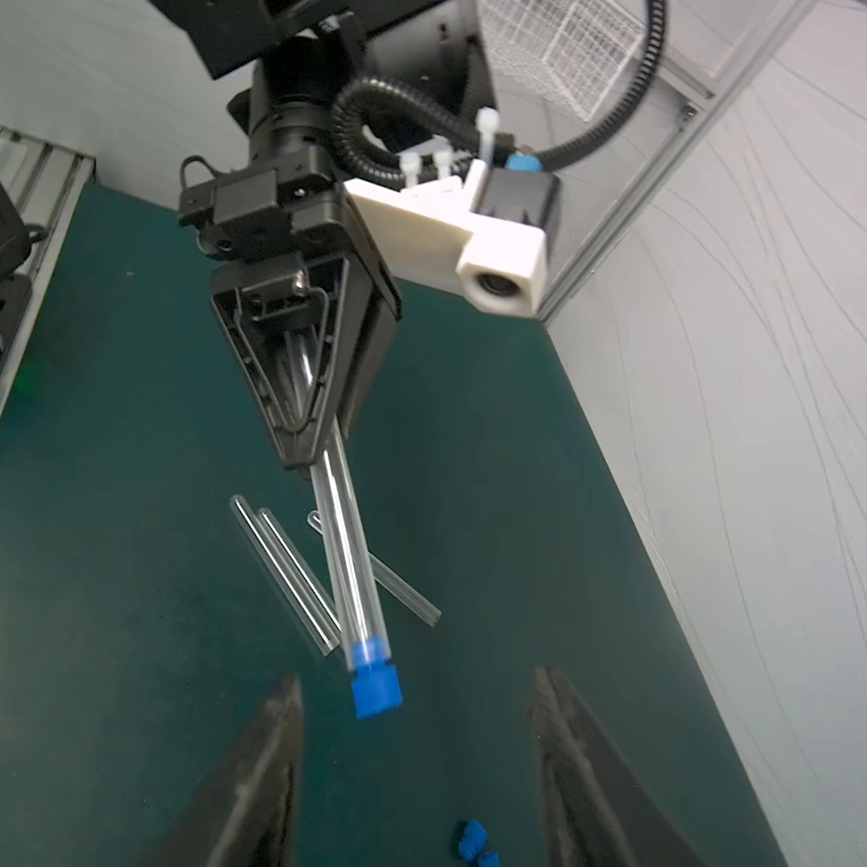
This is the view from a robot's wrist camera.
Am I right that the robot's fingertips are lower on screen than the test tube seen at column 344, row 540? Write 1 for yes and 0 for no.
1.
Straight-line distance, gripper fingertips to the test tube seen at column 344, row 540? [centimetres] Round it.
The distance from the fingertips to the test tube seen at column 344, row 540 is 9 centimetres.
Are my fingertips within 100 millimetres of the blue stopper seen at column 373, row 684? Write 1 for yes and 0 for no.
1
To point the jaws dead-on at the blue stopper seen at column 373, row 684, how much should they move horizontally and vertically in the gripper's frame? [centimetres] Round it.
To center the blue stopper seen at column 373, row 684 on the tool axis, the gripper moves 1 centimetre to the left and 6 centimetres down.
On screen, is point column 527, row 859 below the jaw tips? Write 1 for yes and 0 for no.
1.
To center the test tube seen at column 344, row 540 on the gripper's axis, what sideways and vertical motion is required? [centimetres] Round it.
The in-plane displacement from the gripper axis to the test tube seen at column 344, row 540 amounts to 3 centimetres left and 3 centimetres down.
